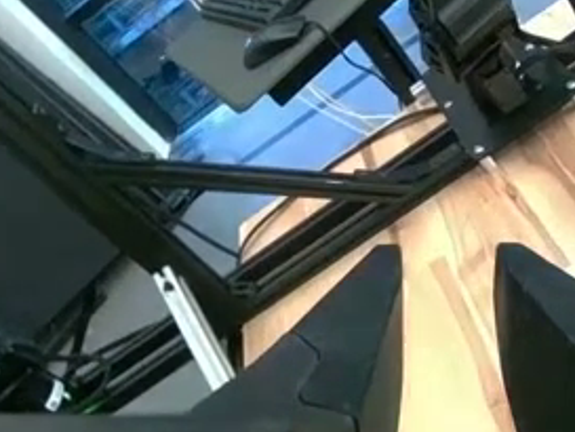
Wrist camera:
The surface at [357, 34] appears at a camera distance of 1.061 m.
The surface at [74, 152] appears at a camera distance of 0.642 m.
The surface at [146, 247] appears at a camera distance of 0.693 m.
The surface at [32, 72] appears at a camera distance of 3.365 m.
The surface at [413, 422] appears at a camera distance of 0.513 m.
